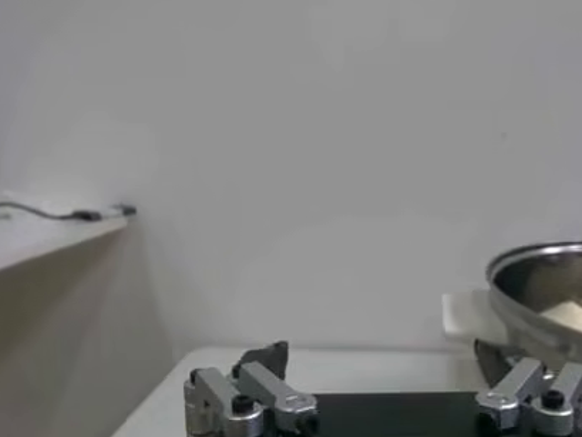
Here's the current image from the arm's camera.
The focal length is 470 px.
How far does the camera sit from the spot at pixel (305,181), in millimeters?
Approximately 689 millimeters.

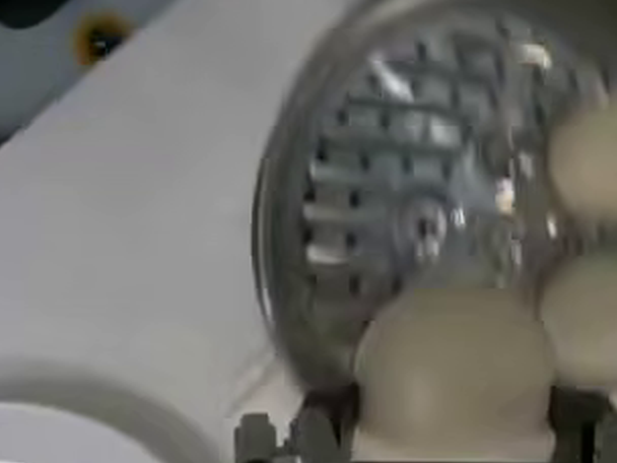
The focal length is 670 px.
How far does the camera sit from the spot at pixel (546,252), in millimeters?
Approximately 384 millimeters.

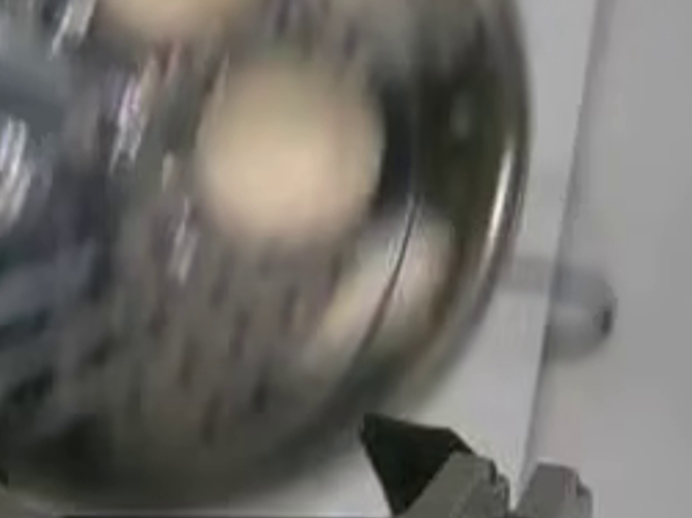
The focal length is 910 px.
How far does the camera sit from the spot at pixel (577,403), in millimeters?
Approximately 586 millimeters.

